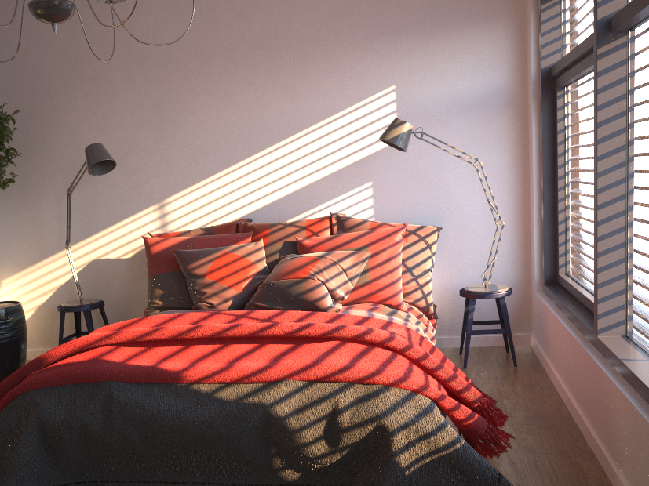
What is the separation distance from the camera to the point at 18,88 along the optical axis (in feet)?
17.3

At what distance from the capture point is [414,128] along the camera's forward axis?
490 centimetres

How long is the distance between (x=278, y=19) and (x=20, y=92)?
204 cm

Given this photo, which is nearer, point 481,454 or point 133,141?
point 481,454

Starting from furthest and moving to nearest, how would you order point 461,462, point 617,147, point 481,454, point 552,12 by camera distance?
point 552,12
point 617,147
point 481,454
point 461,462

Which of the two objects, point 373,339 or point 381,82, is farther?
point 381,82

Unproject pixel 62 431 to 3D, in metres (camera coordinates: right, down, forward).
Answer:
(-1.12, 0.81, 2.90)

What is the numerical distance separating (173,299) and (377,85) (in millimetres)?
2026

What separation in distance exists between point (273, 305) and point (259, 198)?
126 cm

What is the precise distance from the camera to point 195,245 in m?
4.64

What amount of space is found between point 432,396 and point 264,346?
2.65 feet

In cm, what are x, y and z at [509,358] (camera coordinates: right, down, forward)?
(124, 77, 462)

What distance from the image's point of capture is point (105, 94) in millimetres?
5190

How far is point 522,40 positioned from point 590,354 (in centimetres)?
246

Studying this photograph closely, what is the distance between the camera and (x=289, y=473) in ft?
9.25

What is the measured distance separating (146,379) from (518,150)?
9.97ft

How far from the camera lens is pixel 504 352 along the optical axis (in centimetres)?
478

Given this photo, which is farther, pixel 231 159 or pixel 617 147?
pixel 231 159

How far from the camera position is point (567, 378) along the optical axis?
12.0 feet

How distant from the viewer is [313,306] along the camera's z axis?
12.9ft

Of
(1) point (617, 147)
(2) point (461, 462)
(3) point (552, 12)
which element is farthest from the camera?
(3) point (552, 12)

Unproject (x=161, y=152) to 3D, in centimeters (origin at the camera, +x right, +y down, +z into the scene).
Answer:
(-121, -67, 518)

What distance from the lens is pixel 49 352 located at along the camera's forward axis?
327 cm
